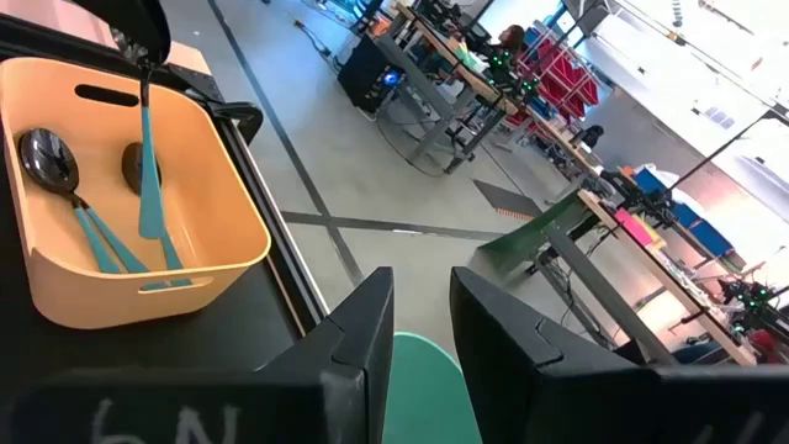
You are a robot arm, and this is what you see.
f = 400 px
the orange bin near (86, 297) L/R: left
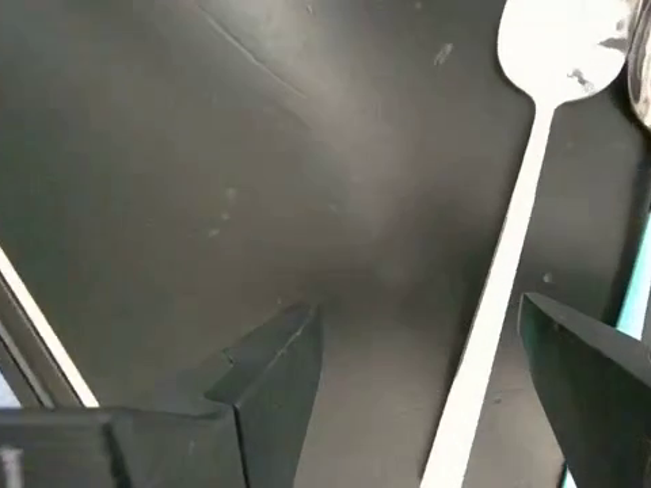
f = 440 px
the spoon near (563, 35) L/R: right
